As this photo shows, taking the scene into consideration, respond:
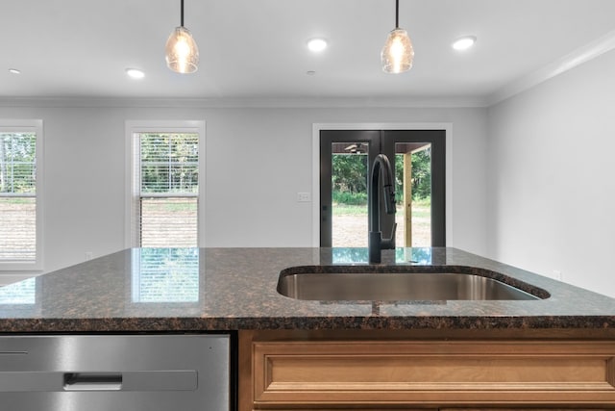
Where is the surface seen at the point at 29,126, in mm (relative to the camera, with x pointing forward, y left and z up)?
(4211, 3430, 971)

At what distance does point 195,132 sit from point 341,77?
195 centimetres

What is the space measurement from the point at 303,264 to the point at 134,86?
3408 millimetres

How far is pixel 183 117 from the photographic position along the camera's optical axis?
4262 millimetres

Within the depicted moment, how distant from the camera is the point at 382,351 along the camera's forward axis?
75 cm

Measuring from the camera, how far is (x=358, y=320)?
731 mm

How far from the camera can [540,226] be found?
3.42 m

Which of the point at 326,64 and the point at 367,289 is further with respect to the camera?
the point at 326,64

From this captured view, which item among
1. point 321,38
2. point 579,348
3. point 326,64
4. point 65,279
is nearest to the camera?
point 579,348

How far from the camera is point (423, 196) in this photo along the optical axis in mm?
4344

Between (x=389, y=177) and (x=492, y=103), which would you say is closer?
(x=389, y=177)

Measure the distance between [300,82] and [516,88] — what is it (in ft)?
7.61

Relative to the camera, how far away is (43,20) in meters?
2.38

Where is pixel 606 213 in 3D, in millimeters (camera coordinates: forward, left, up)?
(2697, -2364, -61)

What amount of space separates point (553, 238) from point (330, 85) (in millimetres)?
2685

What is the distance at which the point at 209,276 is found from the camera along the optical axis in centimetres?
114

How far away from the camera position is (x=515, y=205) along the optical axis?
12.4 ft

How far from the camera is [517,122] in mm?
3719

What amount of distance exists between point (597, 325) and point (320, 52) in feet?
8.93

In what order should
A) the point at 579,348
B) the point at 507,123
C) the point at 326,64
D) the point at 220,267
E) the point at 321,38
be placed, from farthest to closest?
the point at 507,123
the point at 326,64
the point at 321,38
the point at 220,267
the point at 579,348

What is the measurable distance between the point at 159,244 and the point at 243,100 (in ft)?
6.94

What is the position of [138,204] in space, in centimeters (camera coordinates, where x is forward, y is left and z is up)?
(434, 214, 1)

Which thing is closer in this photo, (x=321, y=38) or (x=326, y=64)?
(x=321, y=38)
